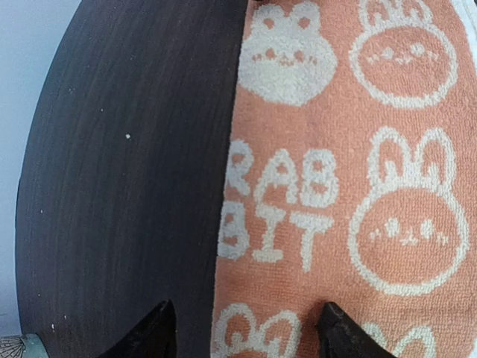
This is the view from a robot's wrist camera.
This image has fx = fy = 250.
The distance from the fingertips to the towel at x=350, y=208 is 6.0 centimeters.
